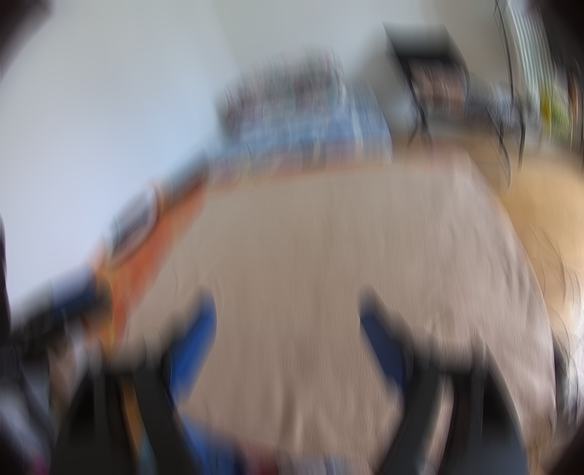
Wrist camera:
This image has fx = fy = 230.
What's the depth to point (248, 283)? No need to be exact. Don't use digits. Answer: thirty-one centimetres
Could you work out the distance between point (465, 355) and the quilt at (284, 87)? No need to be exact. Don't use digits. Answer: one hundred thirty-eight centimetres
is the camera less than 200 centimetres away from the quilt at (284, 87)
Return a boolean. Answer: true
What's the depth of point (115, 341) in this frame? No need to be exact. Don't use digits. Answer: thirty-one centimetres
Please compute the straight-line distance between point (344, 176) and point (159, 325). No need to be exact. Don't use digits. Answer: forty-four centimetres
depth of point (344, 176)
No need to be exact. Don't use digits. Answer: forty-four centimetres
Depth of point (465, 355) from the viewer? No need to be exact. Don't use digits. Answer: sixteen centimetres
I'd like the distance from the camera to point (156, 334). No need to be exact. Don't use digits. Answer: twenty-nine centimetres
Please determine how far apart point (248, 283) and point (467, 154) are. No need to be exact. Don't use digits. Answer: one hundred forty-four centimetres
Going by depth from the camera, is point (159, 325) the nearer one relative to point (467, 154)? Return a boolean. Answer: true
